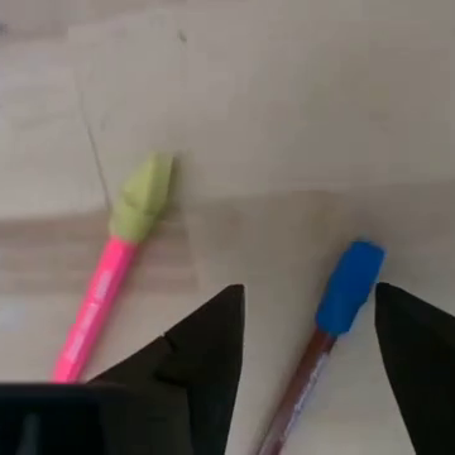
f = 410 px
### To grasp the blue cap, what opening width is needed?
0.011 m

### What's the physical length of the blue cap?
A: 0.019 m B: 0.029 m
B: 0.029 m

